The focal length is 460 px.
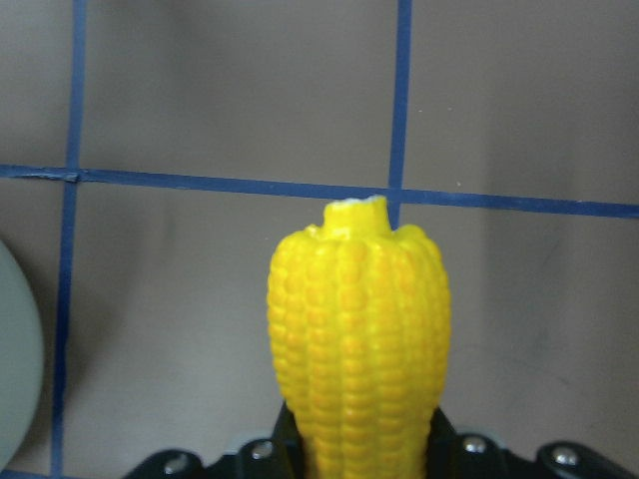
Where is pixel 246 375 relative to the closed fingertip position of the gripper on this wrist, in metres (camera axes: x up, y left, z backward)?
(-0.044, 0.070, -0.184)

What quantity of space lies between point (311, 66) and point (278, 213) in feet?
0.356

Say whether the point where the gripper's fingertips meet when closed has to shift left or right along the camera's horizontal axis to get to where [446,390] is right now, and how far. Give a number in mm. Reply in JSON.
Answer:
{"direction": "right", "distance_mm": 77}

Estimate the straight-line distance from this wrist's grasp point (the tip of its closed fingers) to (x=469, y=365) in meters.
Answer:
0.198

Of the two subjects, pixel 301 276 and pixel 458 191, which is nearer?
pixel 301 276

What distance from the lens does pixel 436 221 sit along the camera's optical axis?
1.083ft

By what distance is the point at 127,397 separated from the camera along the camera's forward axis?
1.147ft

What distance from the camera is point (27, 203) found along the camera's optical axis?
0.349 m

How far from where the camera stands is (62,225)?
348 millimetres

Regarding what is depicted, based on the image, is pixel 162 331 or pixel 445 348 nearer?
pixel 445 348

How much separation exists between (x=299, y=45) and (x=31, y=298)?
0.868 feet

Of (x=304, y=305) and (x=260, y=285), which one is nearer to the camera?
(x=304, y=305)

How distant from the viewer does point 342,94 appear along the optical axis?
1.089ft

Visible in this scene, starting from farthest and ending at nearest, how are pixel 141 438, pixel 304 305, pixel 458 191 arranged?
pixel 141 438, pixel 458 191, pixel 304 305

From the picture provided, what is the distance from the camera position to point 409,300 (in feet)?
0.375

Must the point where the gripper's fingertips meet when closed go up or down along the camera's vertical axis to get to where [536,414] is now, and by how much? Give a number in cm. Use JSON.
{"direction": "down", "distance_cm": 6.7}

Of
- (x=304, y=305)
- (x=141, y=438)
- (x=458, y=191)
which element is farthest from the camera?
(x=141, y=438)

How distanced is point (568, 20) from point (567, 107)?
6.0 cm

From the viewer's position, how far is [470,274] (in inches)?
12.97

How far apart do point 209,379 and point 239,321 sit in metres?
0.050

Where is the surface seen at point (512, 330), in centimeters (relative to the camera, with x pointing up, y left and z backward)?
(-6.7, -13.3, -32.8)

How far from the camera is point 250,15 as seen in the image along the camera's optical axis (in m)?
0.334

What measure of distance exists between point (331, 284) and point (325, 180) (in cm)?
22.8

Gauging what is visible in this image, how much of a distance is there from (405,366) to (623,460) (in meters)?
0.312

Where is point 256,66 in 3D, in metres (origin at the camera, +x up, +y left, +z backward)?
(0.124, 0.050, -0.335)

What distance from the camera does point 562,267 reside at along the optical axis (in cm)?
32.4

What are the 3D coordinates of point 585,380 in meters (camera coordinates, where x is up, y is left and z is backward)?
(-0.102, -0.184, -0.325)
